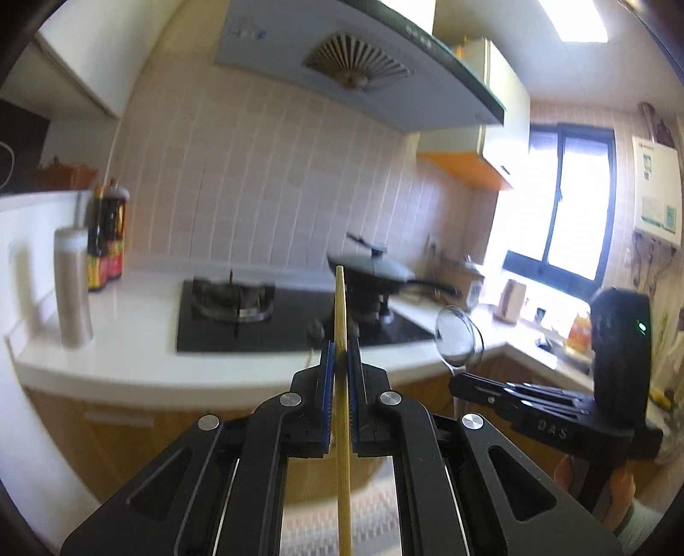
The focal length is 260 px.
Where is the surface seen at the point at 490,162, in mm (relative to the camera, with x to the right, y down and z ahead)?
(626, -513, 896)

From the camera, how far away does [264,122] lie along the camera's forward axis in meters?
0.770

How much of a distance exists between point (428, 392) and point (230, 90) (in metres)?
1.186

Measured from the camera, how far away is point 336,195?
1.004 metres

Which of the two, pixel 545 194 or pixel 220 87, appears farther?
pixel 545 194

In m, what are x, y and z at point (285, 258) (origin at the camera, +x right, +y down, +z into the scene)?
(-0.214, -0.097, 0.987)

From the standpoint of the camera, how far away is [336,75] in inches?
25.72

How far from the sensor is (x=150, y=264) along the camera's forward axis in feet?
2.354

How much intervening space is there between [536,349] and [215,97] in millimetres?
1587

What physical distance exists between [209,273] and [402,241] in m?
0.882

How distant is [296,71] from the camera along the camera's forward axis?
0.693 m

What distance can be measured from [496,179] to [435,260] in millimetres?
560

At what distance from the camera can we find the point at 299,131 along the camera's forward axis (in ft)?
2.766

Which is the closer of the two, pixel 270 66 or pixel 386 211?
pixel 270 66

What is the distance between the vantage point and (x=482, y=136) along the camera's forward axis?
0.835 metres

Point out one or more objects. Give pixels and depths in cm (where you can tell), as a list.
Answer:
- pale wooden chopstick (342, 385)
- stove (256, 316): 61.9 cm

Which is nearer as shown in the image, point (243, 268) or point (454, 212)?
point (243, 268)

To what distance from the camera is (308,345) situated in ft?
1.829
